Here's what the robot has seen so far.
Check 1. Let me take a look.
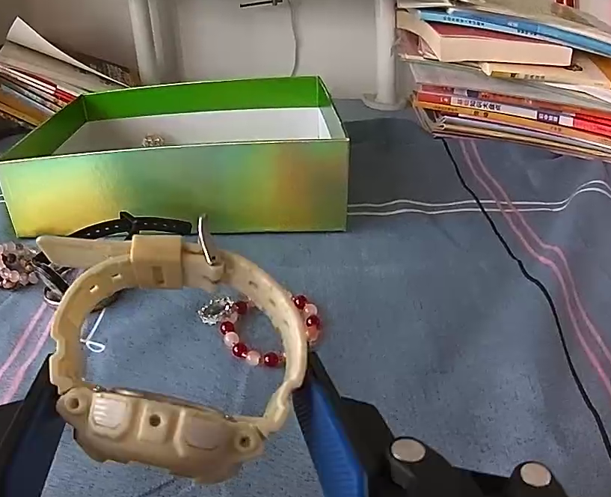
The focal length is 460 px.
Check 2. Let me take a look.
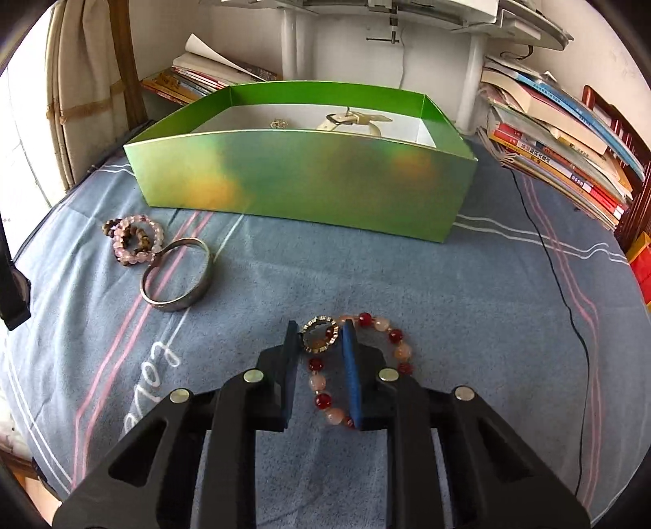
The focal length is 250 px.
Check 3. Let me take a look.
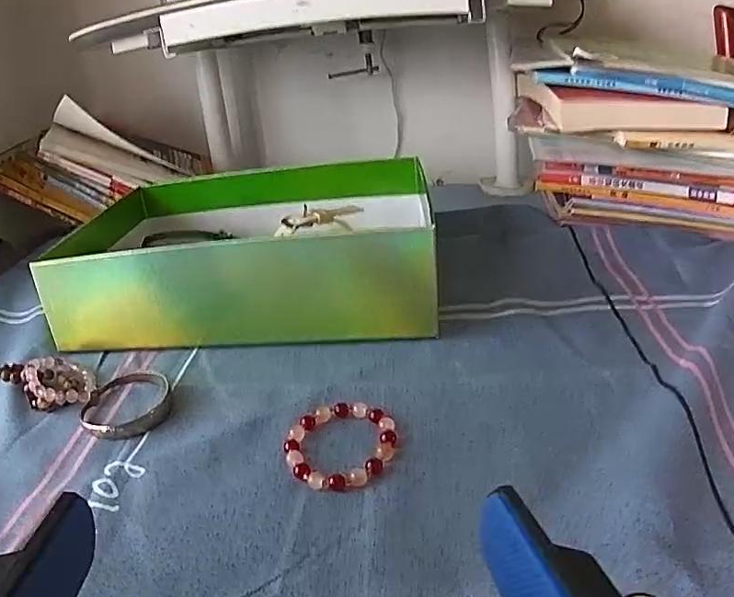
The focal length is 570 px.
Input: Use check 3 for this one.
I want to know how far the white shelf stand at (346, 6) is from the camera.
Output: about 393 mm
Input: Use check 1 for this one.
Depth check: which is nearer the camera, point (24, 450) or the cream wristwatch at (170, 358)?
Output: point (24, 450)
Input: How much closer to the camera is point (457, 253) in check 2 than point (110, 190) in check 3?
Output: 439 mm
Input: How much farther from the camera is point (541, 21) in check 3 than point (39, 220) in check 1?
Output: 254 mm
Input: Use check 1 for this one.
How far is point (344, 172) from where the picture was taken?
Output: about 324 mm
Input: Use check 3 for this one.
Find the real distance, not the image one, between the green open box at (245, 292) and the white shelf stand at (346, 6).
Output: about 233 mm
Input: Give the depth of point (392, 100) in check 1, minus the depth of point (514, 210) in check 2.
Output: 431 mm
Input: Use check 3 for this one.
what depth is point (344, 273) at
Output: about 339 mm
